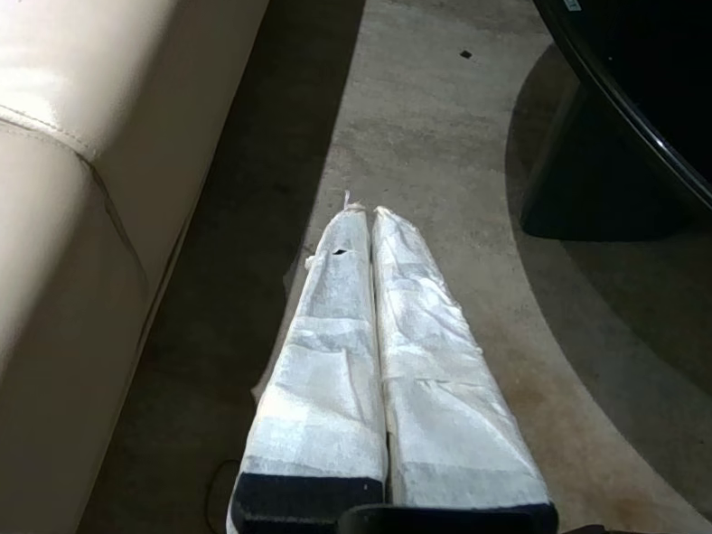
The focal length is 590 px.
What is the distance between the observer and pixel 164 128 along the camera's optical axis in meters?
0.450

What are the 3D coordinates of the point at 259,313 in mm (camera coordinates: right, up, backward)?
(-126, -60, -746)

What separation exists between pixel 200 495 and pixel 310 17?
78.3 centimetres

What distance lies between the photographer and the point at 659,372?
784 millimetres

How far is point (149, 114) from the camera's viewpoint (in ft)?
1.327

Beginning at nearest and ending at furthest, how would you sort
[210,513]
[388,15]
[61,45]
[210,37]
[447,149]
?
[61,45] < [210,37] < [210,513] < [447,149] < [388,15]

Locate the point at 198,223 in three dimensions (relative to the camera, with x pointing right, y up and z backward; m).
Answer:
(-0.219, 0.059, -0.789)

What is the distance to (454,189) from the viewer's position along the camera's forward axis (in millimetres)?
875

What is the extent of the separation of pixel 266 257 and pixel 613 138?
1.433 ft

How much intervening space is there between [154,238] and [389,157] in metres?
0.472

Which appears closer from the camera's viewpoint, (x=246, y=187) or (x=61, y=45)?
(x=61, y=45)

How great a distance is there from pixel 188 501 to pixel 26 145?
0.454 meters

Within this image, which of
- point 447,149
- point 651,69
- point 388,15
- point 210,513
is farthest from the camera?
point 388,15

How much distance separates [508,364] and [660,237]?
0.317 metres

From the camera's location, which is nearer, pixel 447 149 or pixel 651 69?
pixel 651 69

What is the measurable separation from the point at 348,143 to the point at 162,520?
1.873 ft

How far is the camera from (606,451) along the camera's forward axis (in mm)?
728

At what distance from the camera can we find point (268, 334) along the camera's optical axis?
73.3 cm

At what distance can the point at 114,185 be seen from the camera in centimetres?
37.5

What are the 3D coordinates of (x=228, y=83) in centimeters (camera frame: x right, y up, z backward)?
(-14.2, 20.1, -62.8)

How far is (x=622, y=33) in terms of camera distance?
421 millimetres

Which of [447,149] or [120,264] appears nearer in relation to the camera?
[120,264]

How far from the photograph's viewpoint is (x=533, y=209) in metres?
0.792
